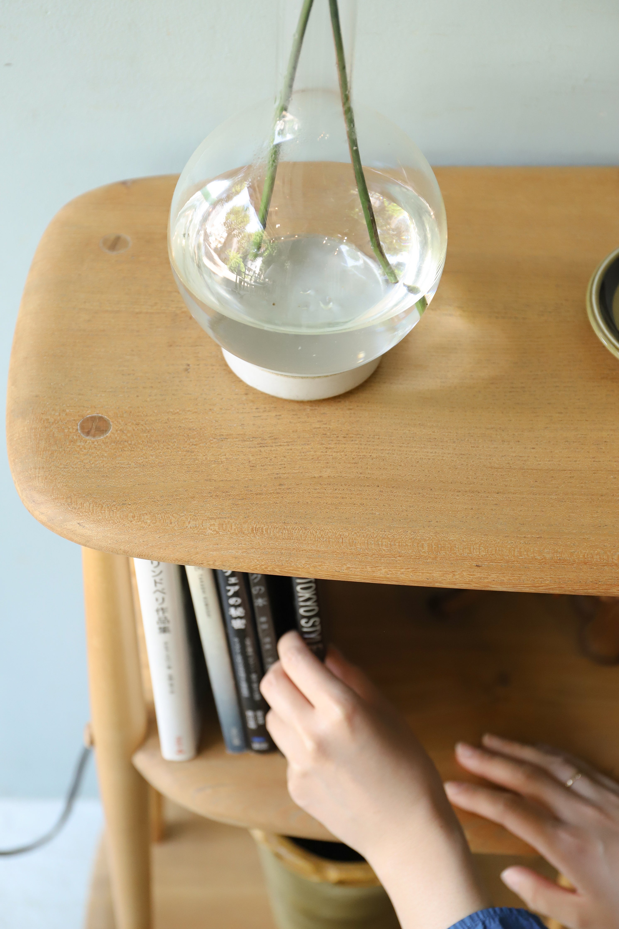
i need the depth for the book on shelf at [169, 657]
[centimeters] About 84.3 centimetres.
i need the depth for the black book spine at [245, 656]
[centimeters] About 86.0 centimetres.
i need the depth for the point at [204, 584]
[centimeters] About 80.7 centimetres.
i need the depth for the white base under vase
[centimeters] About 71.1 centimetres.
